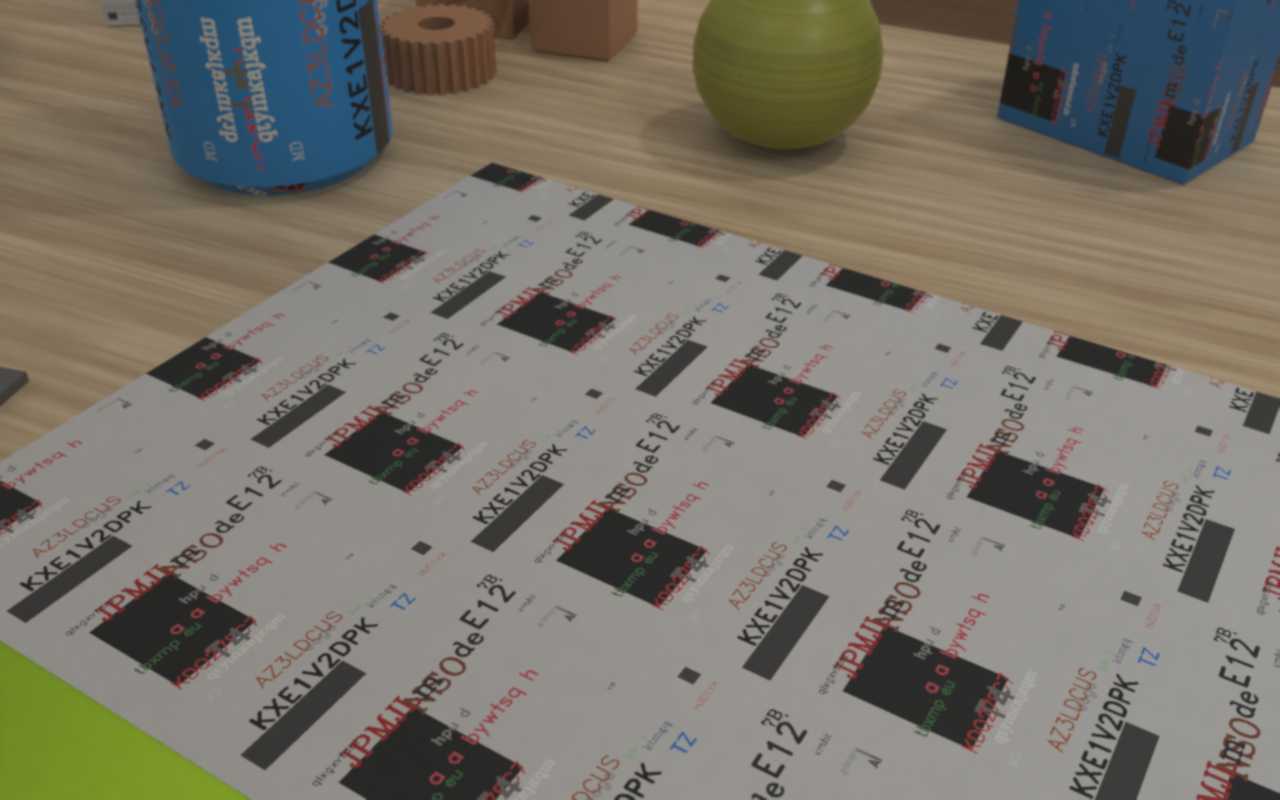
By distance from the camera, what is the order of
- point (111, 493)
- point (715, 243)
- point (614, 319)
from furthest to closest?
1. point (715, 243)
2. point (614, 319)
3. point (111, 493)

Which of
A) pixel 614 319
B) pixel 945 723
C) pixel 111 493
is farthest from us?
pixel 614 319

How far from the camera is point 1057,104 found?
408 millimetres

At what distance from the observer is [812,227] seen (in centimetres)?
36.6

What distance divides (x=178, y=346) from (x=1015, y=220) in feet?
0.773

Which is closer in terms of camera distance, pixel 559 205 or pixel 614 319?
pixel 614 319

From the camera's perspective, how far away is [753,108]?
38.1 cm

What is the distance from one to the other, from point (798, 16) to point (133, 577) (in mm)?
240

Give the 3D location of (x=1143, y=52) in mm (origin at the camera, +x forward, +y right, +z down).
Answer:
(380, 152, -105)

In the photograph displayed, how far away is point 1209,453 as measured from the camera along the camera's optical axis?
0.282 metres

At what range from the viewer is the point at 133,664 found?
0.756 ft

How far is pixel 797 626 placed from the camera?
239mm

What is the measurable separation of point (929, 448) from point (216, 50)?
22.1cm

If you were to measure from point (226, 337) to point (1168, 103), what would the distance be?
0.923 ft

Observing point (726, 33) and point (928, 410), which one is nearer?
point (928, 410)

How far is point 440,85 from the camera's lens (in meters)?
0.439

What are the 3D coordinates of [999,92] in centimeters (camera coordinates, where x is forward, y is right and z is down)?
(44.6, 12.7, -10.9)

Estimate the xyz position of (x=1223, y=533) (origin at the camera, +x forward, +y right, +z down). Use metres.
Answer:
(0.260, 0.121, 0.028)

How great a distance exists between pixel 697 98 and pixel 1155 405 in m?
0.206

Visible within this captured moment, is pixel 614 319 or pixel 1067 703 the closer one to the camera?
pixel 1067 703

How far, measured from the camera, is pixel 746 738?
218 mm

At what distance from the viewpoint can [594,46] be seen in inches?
18.26

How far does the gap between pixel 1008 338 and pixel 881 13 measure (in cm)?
260.2
